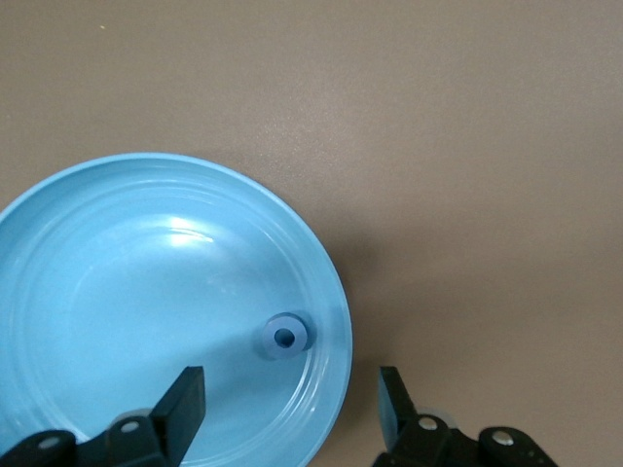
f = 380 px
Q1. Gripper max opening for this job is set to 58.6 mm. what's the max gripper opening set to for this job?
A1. It's set to 58.6 mm.

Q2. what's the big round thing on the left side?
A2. a light blue plate

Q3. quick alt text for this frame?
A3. Wrist view of plate and gripper

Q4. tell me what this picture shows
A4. A light blue plate with a small ring-shaped piece on it sits on a plain tan surface, with two black gripper fingers at the bottom edge.

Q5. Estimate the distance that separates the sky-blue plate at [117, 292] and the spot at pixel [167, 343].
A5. 1.5 inches

